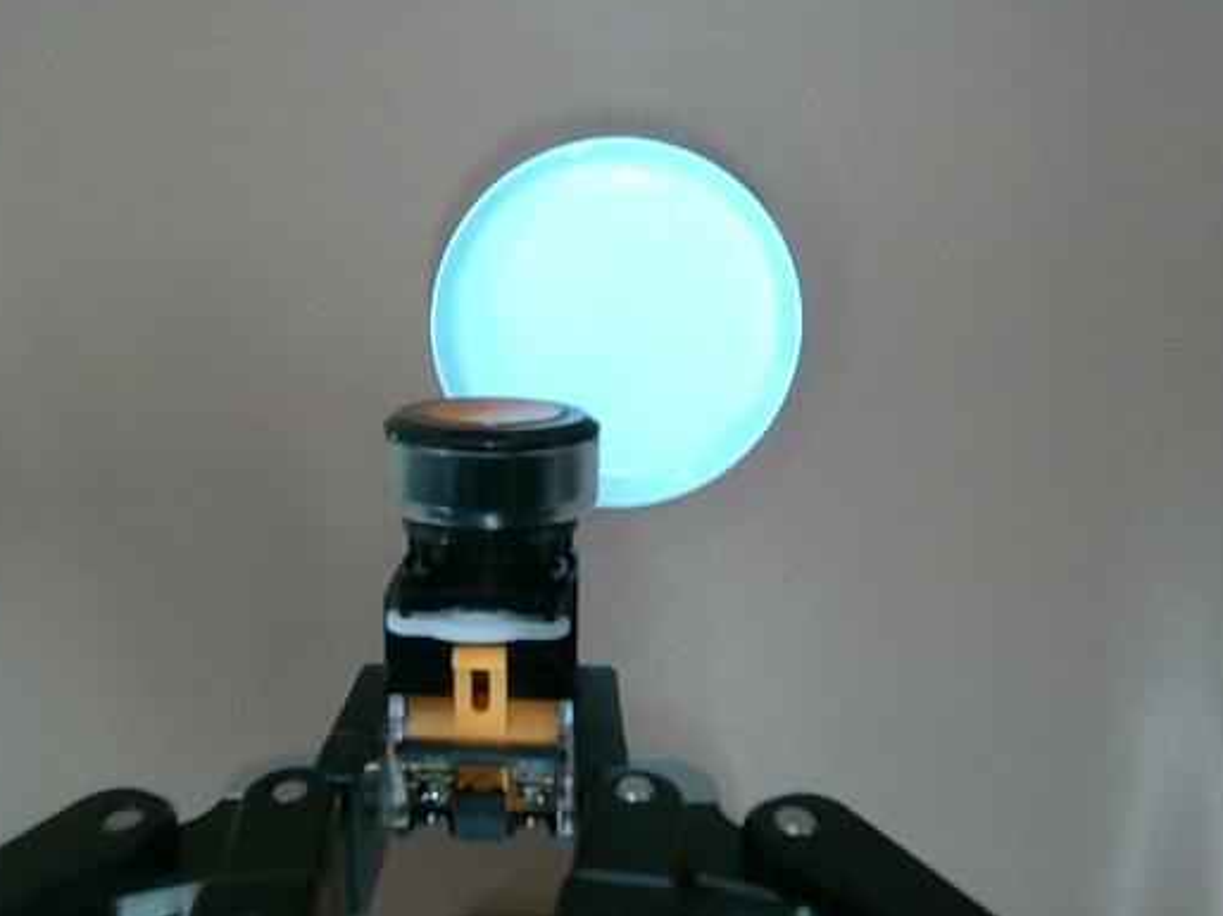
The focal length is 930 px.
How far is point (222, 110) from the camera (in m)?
0.465
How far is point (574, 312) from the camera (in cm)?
47.5
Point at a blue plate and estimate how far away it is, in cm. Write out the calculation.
Pixel: (617, 279)
Edge pixels: (478, 203), (772, 418)
Size in pixels = √((772 − 478)² + (418 − 203)²) = 364 px
Actual size ≈ 18.3 cm
Depth = focal length × actual size / size in pixels = 930 × 18.3 / 364 = 46.8 cm
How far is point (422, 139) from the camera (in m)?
0.464
